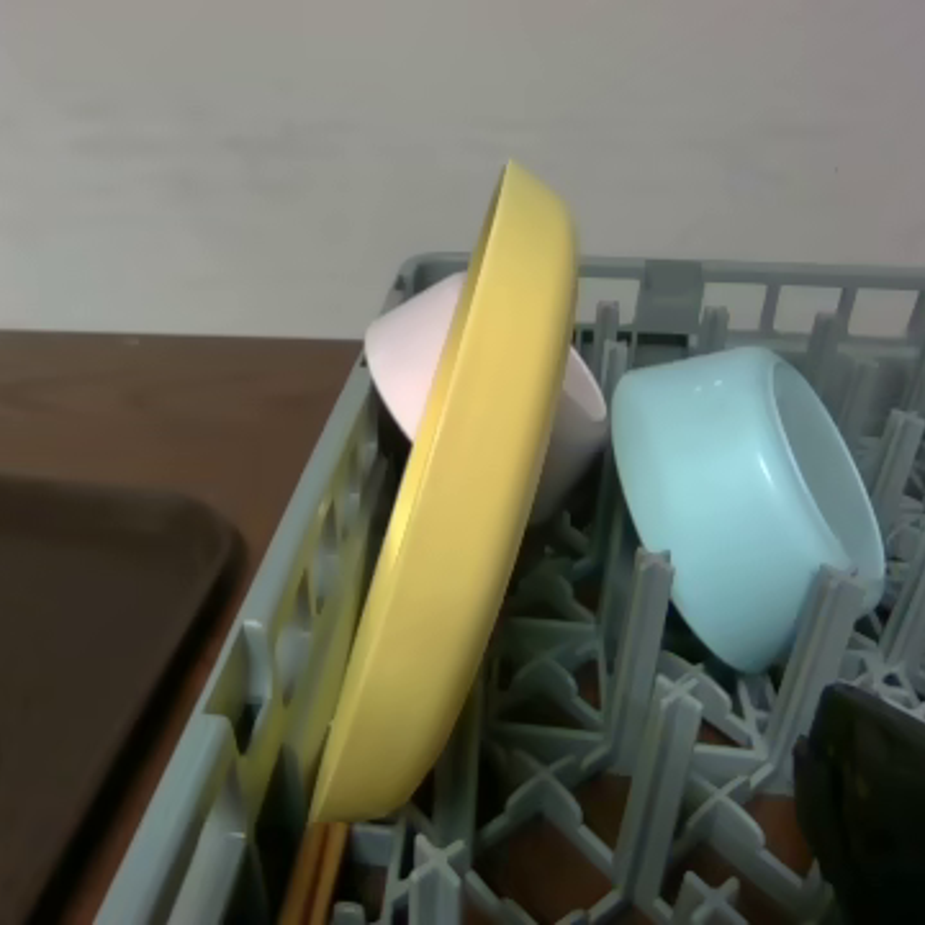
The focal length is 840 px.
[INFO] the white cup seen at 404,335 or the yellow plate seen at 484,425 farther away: the white cup
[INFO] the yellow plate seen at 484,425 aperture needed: 2.4cm
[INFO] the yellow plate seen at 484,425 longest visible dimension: 14.6cm
